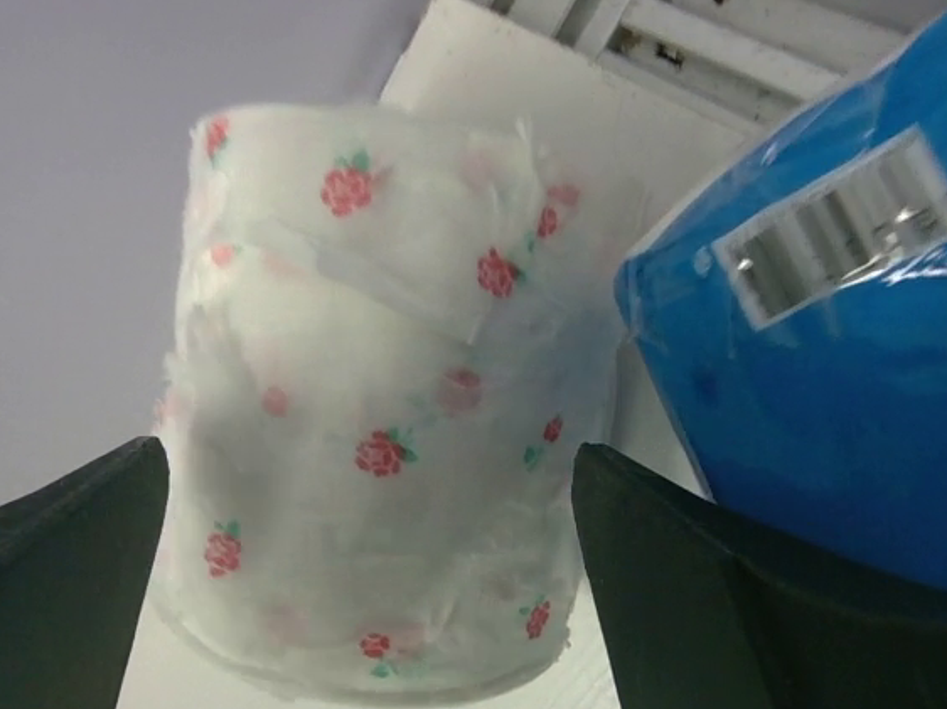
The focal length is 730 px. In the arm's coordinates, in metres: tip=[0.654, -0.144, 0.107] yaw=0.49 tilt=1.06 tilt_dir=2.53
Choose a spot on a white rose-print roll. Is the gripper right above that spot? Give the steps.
White rose-print roll: at (383, 415)
Where the gripper would land: (368, 452)
Offset right in the picture ≈ 0.011 m
Offset up in the picture ≈ 0.008 m
Picture right, in the arm's axes = (cos(yaw), sin(yaw)) = (cos(0.49), sin(0.49)) = (0.882, 0.471)
Picture up, in the arm's axes = (-sin(yaw), cos(yaw)) = (-0.471, 0.882)
Move = offset right × picture right + offset up × picture up = 0.011 × (0.882, 0.471) + 0.008 × (-0.471, 0.882) = (0.006, 0.012) m
New position = tip + move = (0.654, -0.144) + (0.006, 0.012) = (0.660, -0.132) m
Length of the move = √(0.006² + 0.012²) = 0.013 m
Lined up (within 0.02 m)? 0.013 < 0.02, so yes
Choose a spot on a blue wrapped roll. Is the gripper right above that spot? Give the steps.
Blue wrapped roll: at (888, 347)
Where the gripper would land: (368, 452)
Offset right in the picture ≈ 0.089 m
Offset up in the picture ≈ 0.018 m
Picture right, in the arm's axes = (cos(yaw), sin(yaw)) = (cos(0.49), sin(0.49)) = (0.882, 0.471)
Picture up, in the arm's axes = (-sin(yaw), cos(yaw)) = (-0.471, 0.882)
Move = offset right × picture right + offset up × picture up = 0.089 × (0.882, 0.471) + 0.018 × (-0.471, 0.882) = (0.070, 0.058) m
New position = tip + move = (0.654, -0.144) + (0.070, 0.058) = (0.724, -0.086) m
Length of the move = √(0.070² + 0.058²) = 0.091 m
Lined up (within 0.02 m)? 0.091 ≥ 0.02, so no
